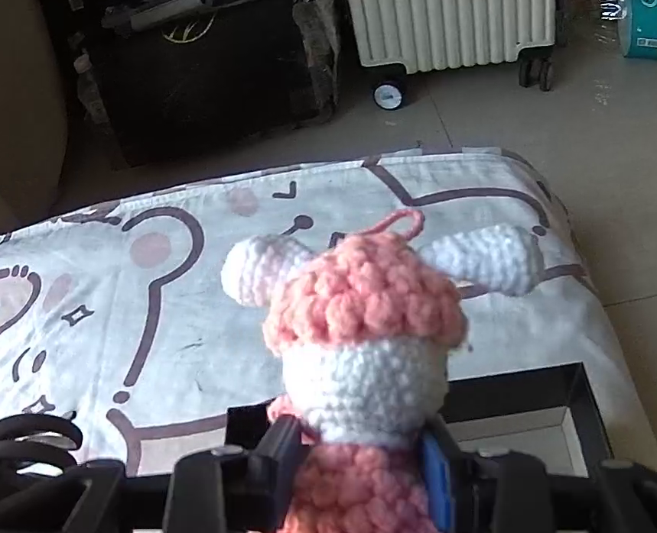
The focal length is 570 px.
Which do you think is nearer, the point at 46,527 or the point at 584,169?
the point at 46,527

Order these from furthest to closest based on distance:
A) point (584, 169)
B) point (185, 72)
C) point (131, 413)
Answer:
point (185, 72) > point (584, 169) > point (131, 413)

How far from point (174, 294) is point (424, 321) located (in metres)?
0.391

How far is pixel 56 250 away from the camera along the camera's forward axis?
1.832ft

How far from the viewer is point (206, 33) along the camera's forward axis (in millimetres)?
812

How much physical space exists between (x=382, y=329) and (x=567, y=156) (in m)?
0.762

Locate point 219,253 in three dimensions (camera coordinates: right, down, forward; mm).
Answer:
(-98, -12, 506)

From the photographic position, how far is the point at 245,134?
92.2cm

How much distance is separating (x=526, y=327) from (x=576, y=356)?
0.042m

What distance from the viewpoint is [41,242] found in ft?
1.890

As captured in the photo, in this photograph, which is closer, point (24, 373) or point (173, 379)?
point (173, 379)

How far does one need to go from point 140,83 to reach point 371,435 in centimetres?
85.9

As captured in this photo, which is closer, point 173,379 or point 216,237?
point 173,379

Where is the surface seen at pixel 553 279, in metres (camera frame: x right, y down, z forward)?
(0.172, 0.009, 0.414)

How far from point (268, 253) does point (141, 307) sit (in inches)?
13.83

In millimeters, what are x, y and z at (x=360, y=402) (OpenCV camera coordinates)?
(7, 29, 121)

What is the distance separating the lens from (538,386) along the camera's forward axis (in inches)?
11.75

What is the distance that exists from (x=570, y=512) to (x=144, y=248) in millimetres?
505

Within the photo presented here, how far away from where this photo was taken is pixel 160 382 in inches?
16.37

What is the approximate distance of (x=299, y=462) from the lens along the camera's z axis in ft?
0.389

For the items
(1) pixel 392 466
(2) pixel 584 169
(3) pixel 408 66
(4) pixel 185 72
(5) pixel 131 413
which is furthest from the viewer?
(3) pixel 408 66

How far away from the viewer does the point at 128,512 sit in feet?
0.268

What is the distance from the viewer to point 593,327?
38.1cm
